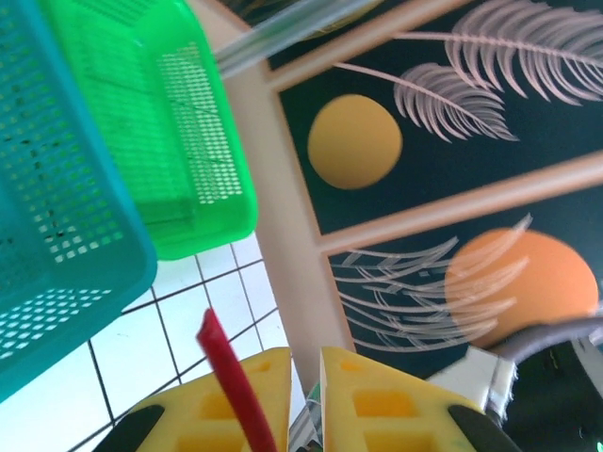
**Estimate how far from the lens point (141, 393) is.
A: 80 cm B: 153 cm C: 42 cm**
C

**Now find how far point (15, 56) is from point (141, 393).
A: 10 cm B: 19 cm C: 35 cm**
C

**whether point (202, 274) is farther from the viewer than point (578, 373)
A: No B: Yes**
B

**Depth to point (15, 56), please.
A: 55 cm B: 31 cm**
B

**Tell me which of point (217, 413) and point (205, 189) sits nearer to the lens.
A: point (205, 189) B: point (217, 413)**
B

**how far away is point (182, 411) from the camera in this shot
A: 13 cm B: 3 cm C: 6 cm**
C

